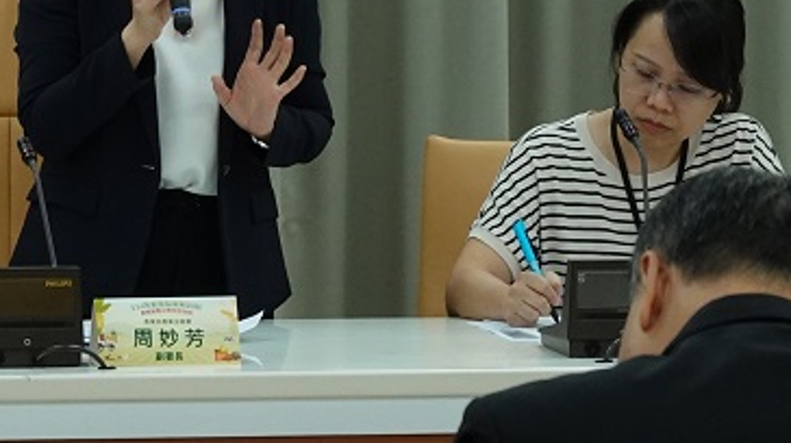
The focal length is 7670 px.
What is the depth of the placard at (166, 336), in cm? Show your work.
Opposite edges: (91, 333), (240, 331)
Actual span ~ 20.4 cm
Apparent span = sqrt((240 - 91)**2 + (333 - 331)**2) = 149 px
Distance from the camera = focal length * actual span / apparent span = 7670 * 20.4 / 149 = 1050.1 cm
